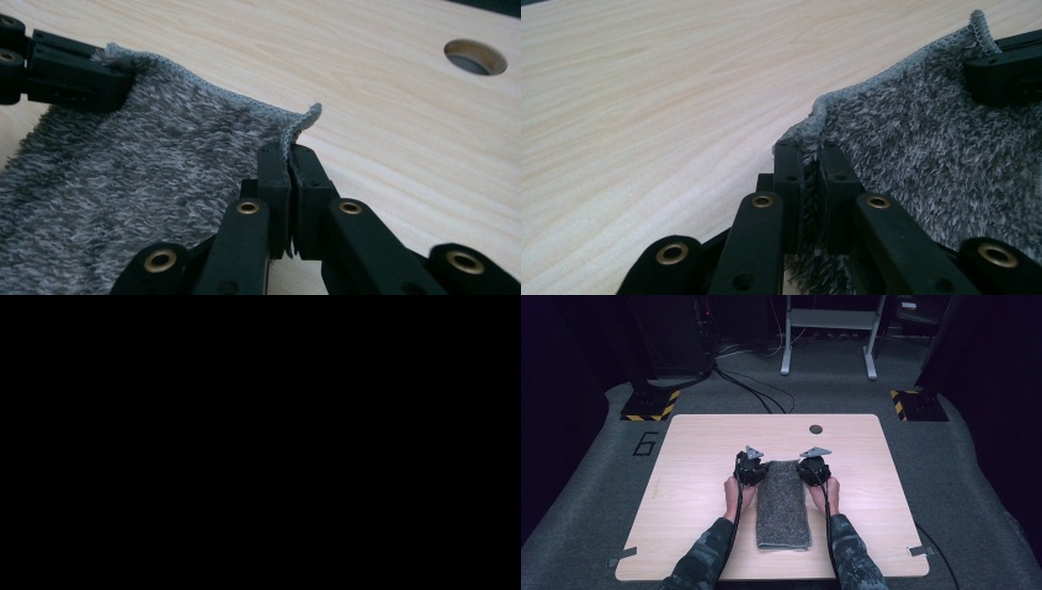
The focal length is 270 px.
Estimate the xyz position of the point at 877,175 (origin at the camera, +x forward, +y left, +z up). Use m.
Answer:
(0.108, -0.039, -0.011)

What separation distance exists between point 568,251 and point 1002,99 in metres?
0.214

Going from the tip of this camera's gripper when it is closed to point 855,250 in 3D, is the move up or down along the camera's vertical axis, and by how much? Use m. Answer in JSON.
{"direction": "down", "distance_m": 0.020}

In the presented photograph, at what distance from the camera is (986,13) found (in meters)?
0.268

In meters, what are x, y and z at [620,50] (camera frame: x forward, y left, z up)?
(0.220, 0.135, 0.082)

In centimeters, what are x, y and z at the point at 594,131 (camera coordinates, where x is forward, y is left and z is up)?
(17.5, 12.4, 1.0)

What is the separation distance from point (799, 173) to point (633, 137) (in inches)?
5.52

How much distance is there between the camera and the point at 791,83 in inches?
8.08

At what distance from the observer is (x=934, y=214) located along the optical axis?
0.369ft

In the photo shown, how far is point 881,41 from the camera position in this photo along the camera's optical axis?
237mm

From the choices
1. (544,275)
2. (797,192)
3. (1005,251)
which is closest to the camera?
(1005,251)

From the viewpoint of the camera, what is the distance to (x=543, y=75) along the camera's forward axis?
20.1 centimetres

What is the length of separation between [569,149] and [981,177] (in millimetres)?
227

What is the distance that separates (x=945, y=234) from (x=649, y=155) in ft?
0.540

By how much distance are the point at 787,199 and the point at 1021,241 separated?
0.115 metres

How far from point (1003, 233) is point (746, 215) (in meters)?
0.118

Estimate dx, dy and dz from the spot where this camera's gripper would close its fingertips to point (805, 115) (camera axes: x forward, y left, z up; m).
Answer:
(0.074, -0.007, 0.030)

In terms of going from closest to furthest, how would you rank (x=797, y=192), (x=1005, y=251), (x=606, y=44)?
1. (x=1005, y=251)
2. (x=797, y=192)
3. (x=606, y=44)

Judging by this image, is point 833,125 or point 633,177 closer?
point 833,125

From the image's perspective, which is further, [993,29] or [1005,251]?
[993,29]

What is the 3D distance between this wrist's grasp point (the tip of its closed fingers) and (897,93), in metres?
0.051

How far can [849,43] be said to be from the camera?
0.767ft

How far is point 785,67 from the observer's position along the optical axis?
0.214 m

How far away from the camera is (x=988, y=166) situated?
0.377 ft

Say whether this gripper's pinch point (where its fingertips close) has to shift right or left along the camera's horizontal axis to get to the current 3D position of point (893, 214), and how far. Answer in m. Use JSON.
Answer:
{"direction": "right", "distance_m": 0.017}

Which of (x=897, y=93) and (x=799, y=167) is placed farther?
(x=897, y=93)

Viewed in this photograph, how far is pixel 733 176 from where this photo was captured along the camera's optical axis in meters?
0.161
